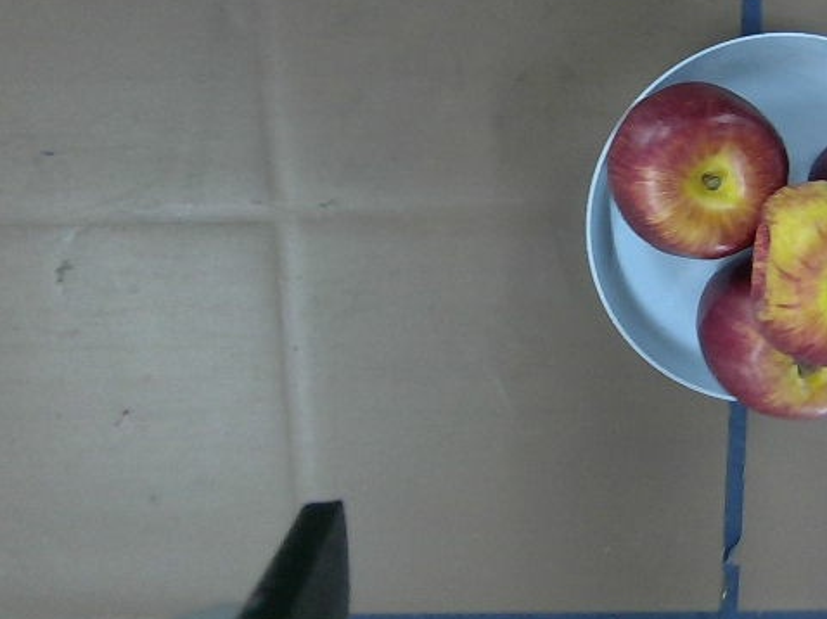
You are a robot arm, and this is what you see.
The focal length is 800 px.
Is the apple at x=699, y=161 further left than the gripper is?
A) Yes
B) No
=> B
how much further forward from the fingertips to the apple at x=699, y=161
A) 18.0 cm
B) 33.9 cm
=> A
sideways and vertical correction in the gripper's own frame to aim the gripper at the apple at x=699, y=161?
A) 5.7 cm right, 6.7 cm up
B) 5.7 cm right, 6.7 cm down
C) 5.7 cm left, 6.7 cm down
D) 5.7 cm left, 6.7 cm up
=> A
